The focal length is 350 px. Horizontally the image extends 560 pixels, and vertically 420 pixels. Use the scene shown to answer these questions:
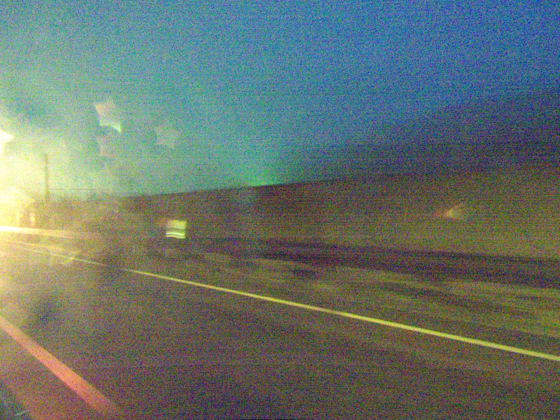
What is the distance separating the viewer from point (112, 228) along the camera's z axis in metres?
15.0

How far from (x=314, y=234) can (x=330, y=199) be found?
0.89m

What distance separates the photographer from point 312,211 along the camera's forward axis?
8150 mm

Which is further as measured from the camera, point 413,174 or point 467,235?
point 413,174

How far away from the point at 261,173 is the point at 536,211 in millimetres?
5769

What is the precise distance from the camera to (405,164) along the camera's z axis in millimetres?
6728

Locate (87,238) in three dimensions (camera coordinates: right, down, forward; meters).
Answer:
(-7.83, 1.13, 13.95)

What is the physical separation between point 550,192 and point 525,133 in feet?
3.13

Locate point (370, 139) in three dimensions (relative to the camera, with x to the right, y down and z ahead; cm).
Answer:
(186, -140, 720)

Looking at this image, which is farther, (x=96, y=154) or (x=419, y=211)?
(x=419, y=211)

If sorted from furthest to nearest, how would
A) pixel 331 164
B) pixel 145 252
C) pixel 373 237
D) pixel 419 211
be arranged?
pixel 145 252 > pixel 331 164 > pixel 373 237 > pixel 419 211

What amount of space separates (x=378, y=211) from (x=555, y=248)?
2839 mm

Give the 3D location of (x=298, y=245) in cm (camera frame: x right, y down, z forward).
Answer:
(43, 83, 836)

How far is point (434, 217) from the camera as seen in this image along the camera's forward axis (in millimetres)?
6462

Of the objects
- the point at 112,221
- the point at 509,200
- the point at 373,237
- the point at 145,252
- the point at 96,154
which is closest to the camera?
the point at 96,154

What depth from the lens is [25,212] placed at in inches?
938

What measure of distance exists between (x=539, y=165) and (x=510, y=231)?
3.49ft

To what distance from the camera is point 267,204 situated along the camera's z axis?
357 inches

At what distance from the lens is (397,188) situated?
271 inches

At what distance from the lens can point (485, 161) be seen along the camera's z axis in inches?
232

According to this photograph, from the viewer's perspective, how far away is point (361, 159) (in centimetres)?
727

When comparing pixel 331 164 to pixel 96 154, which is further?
pixel 331 164

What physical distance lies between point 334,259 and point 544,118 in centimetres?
403
